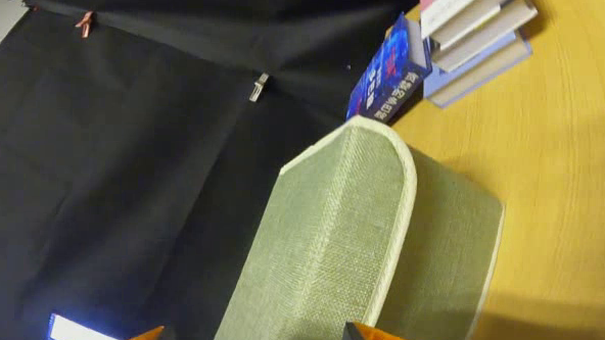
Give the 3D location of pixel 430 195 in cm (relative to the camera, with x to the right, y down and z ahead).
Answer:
(10.0, 2.1, 24.6)

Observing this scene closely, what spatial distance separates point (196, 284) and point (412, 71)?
84.9cm

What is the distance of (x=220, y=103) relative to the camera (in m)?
1.03

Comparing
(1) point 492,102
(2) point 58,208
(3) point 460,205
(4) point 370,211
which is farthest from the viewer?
(2) point 58,208

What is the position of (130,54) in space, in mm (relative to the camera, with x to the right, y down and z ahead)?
(-602, -495, 1031)

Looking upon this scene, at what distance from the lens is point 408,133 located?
1.652ft

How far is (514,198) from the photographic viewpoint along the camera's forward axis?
0.26 metres

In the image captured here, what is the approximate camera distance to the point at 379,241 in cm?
21.6

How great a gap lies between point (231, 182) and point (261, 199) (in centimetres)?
10.6

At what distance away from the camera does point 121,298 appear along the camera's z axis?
840mm

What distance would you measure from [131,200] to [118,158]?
0.536ft

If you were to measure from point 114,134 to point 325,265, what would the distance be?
99.9cm

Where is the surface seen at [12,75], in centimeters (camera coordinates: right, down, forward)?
(-115.5, -49.0, 93.7)

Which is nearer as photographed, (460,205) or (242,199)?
(460,205)

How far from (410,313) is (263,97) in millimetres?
940

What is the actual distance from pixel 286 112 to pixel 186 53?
1.419 ft

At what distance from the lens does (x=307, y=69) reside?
1.02 m

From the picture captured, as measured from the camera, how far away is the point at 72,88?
0.97 metres

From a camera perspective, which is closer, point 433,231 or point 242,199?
point 433,231

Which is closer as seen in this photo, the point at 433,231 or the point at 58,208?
the point at 433,231

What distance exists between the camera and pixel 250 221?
961 mm

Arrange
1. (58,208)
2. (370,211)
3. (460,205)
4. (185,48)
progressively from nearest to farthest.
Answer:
1. (370,211)
2. (460,205)
3. (58,208)
4. (185,48)

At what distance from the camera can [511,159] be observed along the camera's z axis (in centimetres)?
28.6
